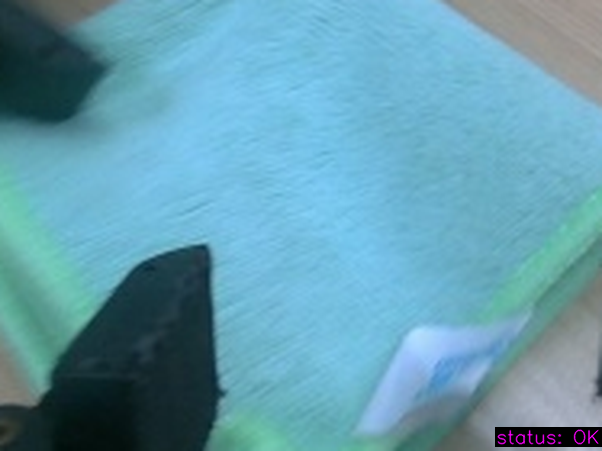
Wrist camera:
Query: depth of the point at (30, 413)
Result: Approx. 6.7 cm.
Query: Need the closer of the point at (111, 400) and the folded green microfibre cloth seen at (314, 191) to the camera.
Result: The point at (111, 400).
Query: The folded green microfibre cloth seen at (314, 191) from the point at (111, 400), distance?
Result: Approx. 9.6 cm.
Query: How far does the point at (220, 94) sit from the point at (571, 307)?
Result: Approx. 9.3 cm.
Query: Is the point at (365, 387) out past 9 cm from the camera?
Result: Yes.
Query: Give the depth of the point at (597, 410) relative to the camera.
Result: Approx. 13.3 cm.
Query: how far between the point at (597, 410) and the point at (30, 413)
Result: Approx. 10.9 cm.
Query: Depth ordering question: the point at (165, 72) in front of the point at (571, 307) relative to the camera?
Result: No.
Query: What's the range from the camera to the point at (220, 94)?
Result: Approx. 16.7 cm.
